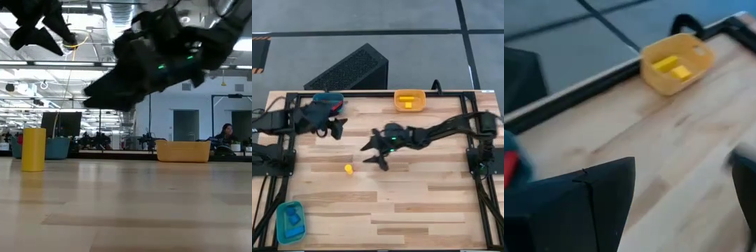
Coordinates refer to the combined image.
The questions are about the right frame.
Question: Gripper vs the orange-yellow bin located at [675, 64] in the camera picture: move up or move down to point straight at it?
A. up
B. down
Answer: A. up

Question: How far is the orange-yellow bin located at [675, 64] in front of your fingers, counting only the direction they point?
A. 231 mm
B. 428 mm
Answer: B. 428 mm

